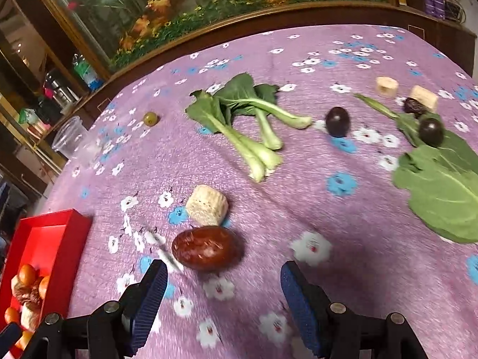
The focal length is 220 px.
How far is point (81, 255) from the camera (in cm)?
22.5
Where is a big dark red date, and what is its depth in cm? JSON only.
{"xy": [207, 249], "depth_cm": 13.6}
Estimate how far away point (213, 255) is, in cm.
13.5
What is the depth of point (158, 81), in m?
0.45
